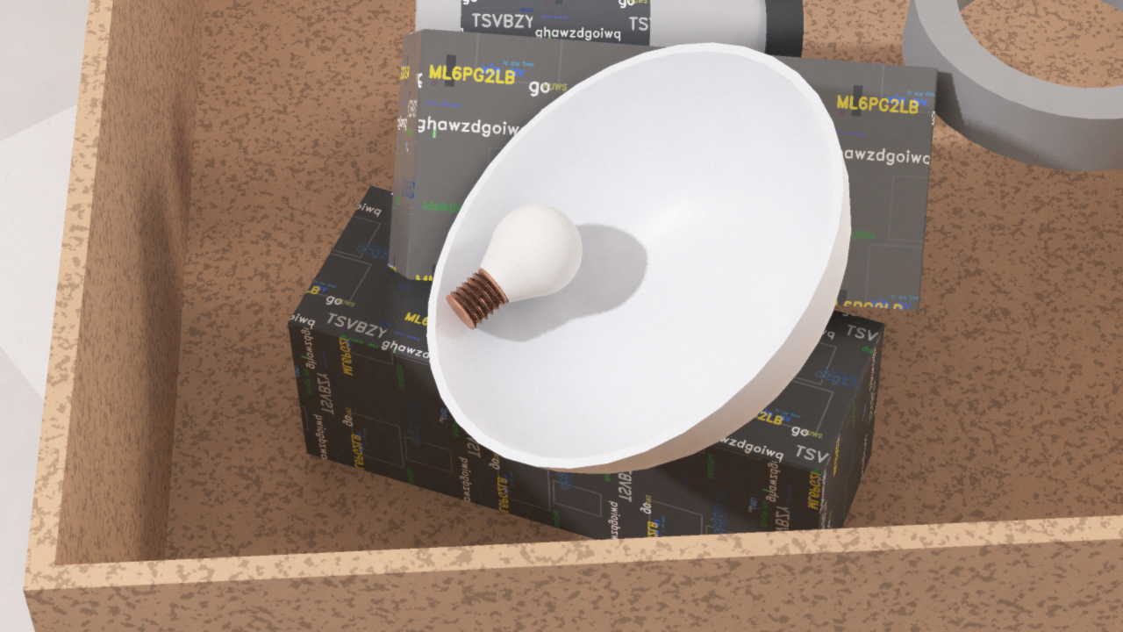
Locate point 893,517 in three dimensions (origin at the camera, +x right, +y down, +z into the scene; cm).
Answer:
(11.3, 6.9, 91.2)

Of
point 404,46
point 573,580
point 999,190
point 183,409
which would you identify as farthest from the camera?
point 999,190

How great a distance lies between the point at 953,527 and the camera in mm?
701

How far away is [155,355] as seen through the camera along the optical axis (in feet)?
2.97

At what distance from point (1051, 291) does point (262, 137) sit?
0.31m

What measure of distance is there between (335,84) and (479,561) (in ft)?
1.32

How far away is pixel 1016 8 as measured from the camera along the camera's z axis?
3.552 feet

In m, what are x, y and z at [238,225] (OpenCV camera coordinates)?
(-0.122, -0.034, 1.011)

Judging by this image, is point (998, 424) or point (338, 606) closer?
point (338, 606)

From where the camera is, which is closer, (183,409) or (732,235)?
(732,235)

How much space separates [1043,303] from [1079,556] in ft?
0.94

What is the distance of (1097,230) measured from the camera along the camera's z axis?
39.36 inches

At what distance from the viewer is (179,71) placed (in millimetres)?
1005

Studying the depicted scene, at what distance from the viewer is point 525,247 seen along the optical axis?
808 millimetres

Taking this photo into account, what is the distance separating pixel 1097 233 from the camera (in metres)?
1.00

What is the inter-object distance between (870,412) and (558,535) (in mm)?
114

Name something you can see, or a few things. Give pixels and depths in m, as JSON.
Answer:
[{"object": "bulb", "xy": [520, 262], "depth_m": 0.809}]

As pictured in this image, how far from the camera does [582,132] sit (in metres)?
0.84
